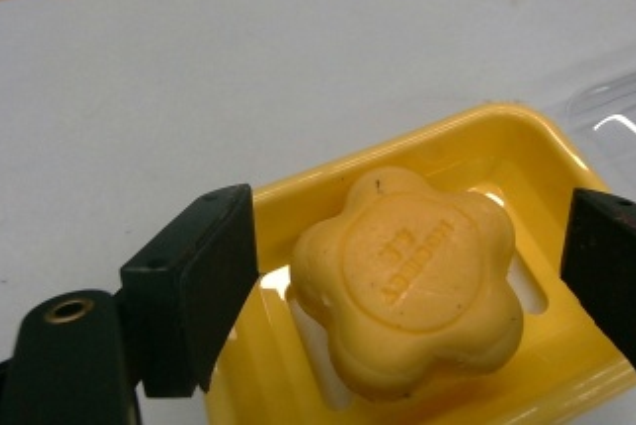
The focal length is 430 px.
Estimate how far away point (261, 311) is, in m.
0.142
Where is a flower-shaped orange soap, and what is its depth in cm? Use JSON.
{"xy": [399, 263], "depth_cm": 11.0}
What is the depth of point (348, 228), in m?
0.117
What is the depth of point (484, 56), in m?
0.209
